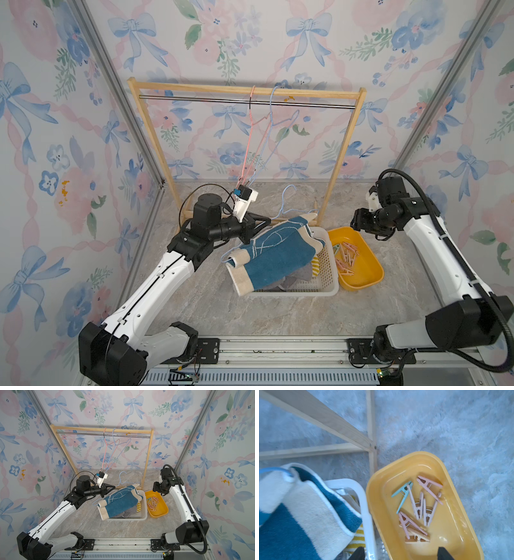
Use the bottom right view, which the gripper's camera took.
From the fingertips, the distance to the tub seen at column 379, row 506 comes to 0.189 m.
